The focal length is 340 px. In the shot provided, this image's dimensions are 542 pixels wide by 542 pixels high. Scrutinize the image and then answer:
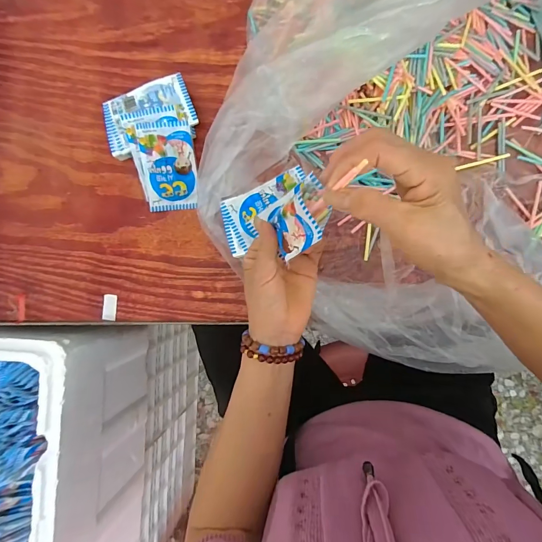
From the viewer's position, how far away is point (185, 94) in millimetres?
403

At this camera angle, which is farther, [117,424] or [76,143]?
[117,424]

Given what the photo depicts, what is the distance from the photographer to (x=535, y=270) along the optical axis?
345 mm

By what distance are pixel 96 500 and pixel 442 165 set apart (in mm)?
600

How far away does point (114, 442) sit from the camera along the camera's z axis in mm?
539

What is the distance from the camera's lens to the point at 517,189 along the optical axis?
0.378 m

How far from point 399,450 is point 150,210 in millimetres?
383

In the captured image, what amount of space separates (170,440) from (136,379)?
0.381 m

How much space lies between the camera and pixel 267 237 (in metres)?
0.314

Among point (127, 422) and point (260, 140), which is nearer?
point (260, 140)

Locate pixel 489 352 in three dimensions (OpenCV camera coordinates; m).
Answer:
(0.226, 0.084, 0.346)

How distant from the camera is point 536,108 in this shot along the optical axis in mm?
376

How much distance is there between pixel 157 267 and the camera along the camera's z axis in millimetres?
432

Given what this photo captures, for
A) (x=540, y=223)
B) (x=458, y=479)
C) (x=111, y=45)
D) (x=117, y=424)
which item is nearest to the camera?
(x=458, y=479)

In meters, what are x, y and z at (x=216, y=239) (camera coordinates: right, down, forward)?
(-0.065, -0.039, 0.407)

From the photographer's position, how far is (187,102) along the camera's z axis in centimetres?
40.1

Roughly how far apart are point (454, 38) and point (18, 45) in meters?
0.570

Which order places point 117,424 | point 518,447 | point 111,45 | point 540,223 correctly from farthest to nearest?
point 518,447
point 117,424
point 111,45
point 540,223

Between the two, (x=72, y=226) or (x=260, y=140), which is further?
(x=72, y=226)

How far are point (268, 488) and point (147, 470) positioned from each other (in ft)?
1.774

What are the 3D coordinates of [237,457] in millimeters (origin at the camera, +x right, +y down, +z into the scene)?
(-32, 179, 337)

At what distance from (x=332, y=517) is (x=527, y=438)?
99.4 cm

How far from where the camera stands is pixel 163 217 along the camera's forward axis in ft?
1.413
